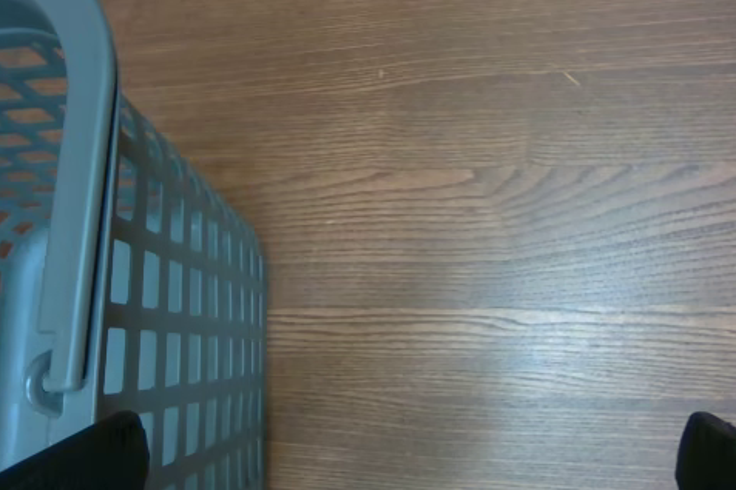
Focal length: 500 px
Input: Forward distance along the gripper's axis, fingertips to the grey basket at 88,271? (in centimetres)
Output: Approx. 6.9 cm
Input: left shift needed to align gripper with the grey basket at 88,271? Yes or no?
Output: Yes
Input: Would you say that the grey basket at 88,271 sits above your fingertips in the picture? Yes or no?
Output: Yes
